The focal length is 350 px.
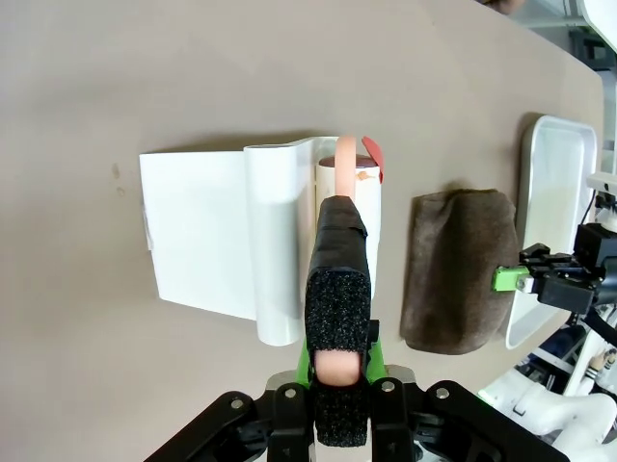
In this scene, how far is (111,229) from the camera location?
8.24 inches

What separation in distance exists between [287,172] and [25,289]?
20.2 cm

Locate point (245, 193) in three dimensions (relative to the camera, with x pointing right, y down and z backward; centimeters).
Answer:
(-3.4, -2.2, -18.3)

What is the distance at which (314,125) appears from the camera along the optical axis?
0.258m

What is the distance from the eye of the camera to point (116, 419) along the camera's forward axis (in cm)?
24.1

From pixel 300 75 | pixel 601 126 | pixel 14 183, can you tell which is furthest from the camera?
pixel 601 126

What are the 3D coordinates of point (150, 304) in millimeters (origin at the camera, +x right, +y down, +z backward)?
(-116, 50, -235)

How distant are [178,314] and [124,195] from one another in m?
0.097

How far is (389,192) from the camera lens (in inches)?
12.19

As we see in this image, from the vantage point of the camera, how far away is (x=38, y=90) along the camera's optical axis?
161mm

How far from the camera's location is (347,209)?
0.483ft

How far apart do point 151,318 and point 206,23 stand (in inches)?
8.42

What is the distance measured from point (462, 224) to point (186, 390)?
0.298 metres

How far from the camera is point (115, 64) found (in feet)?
0.594

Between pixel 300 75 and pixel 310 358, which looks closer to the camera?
pixel 310 358

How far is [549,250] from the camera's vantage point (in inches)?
13.54

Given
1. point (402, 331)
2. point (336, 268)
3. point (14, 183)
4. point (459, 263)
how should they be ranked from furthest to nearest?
point (402, 331), point (459, 263), point (14, 183), point (336, 268)

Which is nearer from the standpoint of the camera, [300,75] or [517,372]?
[300,75]

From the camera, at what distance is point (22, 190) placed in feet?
0.565

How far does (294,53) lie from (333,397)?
0.752 ft

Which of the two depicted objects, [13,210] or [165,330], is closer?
[13,210]

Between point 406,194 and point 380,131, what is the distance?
68 mm

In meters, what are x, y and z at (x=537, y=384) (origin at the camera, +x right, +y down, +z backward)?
(0.564, 0.367, -0.682)
